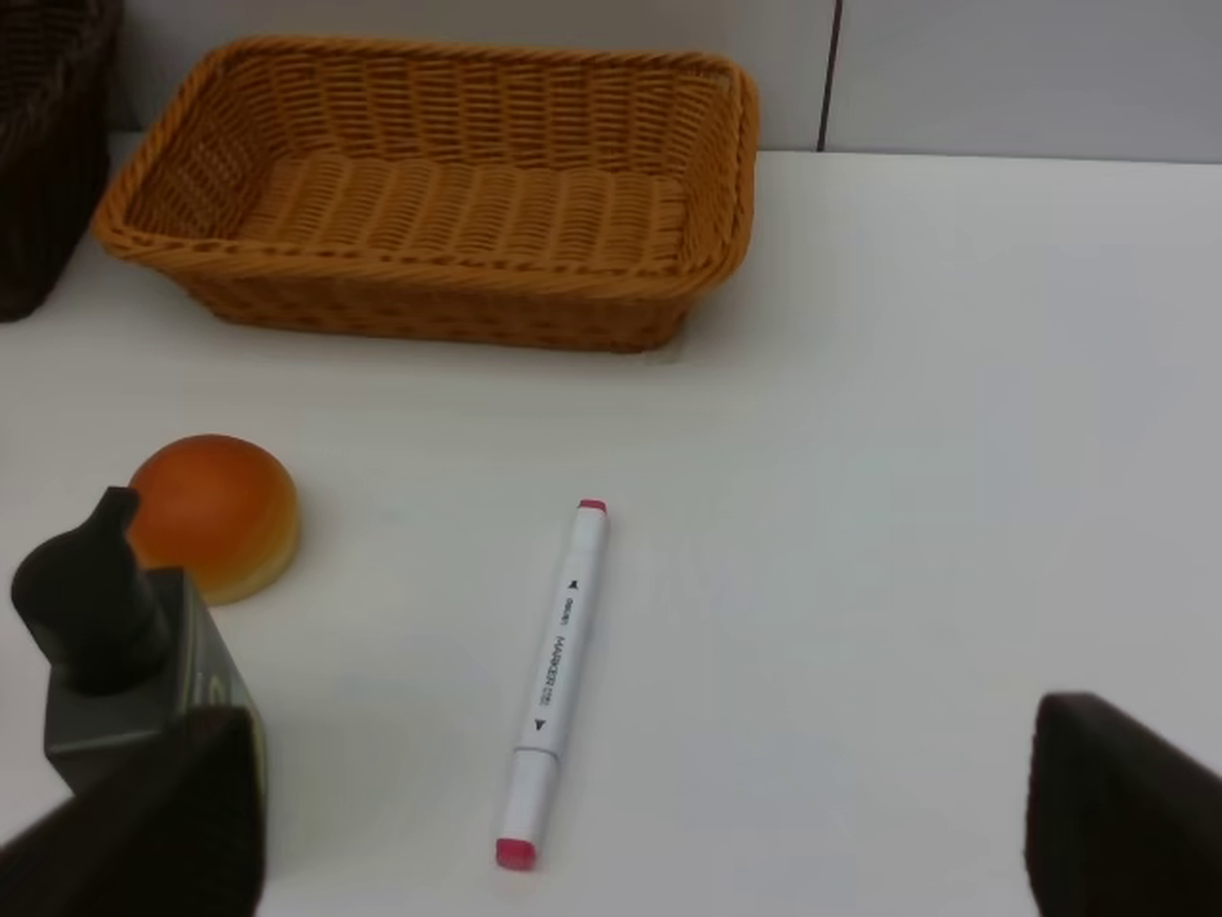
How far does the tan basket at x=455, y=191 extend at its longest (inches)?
Looks like 11.6in.
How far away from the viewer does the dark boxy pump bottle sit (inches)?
I'd say 12.4in.
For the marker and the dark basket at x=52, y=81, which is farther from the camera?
My answer is the dark basket.
